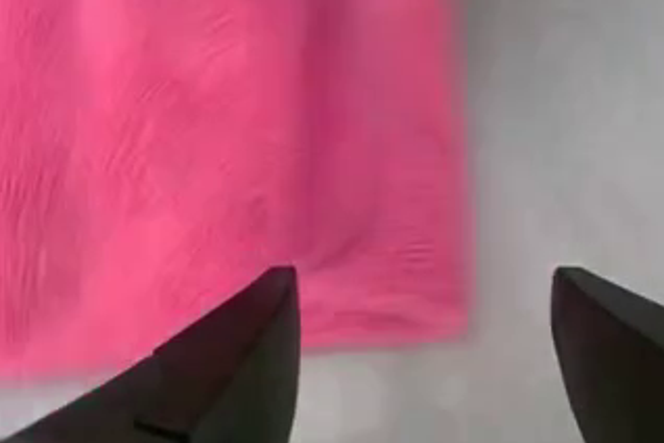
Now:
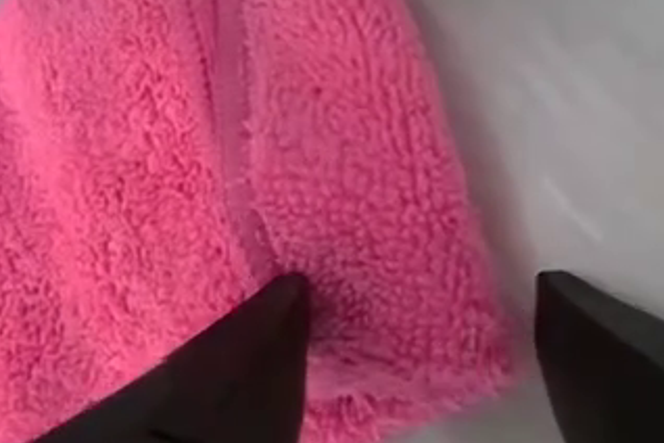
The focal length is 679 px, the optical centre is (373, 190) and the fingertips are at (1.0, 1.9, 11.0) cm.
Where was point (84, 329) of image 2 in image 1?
[86, 191]
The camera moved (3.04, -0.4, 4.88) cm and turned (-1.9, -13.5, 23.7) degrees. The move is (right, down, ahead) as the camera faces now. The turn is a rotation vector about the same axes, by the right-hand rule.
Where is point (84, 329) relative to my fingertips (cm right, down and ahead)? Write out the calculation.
Match in image 1: (86, 191)
Lens distortion: small
With the camera's turn undone = (86, 191) rotated by (1.9, 13.5, -23.7) degrees = (275, 246)
Disparity in x = 275 - 84 = 191 px
Pixels from centre = 275 - 373 = -98 px
Depth = (focal length * move right - pixels from centre * move ahead) / disparity = (679 * 3.04 - (-98) * 4.88) / 191 = (2064.16 - (-478.24)) / 191 = 2542.4 / 191 = 13.3 cm
Right of the camera = (x - centre x) * depth / focal length = (84 - 373) * 13.3 / 679 = -5.7 cm
Down from the camera = (y - centre y) * depth / focal length = (329 - 190) * 13.3 / 679 = 2.7 cm
Offset = (right, down, depth) - fingertips = (-5.7, 2.7, 13.3) - (1.0, 1.9, 11.0) = (-6.7, 0.8, 2.3) cm
Would the fingertips close on that exact spot? no
